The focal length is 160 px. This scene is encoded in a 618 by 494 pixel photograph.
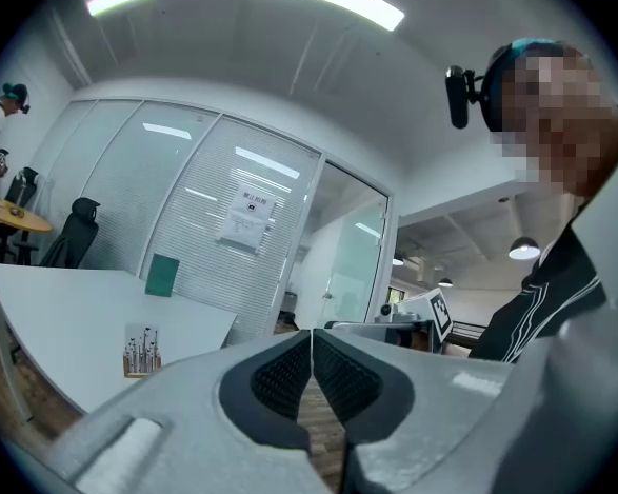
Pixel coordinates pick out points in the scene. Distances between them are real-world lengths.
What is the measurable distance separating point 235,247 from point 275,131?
1.22 meters

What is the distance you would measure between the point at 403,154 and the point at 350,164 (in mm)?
1273

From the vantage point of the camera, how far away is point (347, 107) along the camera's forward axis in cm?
179.2

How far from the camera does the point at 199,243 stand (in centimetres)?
110.4

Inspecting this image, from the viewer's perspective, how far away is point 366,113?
181.7cm

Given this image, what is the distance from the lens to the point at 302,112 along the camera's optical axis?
159.1 centimetres

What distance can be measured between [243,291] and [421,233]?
4.75 metres

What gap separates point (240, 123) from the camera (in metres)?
1.34

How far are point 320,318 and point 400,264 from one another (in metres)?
3.23

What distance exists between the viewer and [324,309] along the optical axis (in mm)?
2205

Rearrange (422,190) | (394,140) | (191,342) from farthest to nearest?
(394,140) > (422,190) > (191,342)

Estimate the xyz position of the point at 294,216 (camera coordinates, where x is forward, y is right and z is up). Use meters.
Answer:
(1.390, -0.131, 0.271)

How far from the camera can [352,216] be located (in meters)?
2.25

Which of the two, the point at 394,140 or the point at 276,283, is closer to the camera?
the point at 276,283

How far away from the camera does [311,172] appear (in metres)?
1.51

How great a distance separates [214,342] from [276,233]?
92.2 cm

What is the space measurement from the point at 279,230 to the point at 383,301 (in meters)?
1.29

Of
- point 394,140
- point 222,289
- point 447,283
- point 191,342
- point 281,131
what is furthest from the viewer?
point 447,283

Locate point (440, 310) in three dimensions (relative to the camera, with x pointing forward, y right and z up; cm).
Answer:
(18.0, 19.0, -9.1)

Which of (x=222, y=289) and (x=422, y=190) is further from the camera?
(x=422, y=190)

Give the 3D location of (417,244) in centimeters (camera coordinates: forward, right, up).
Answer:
(431.6, 333.6, 8.2)

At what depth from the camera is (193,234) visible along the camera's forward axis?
1096 mm

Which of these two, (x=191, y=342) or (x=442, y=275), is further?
(x=442, y=275)
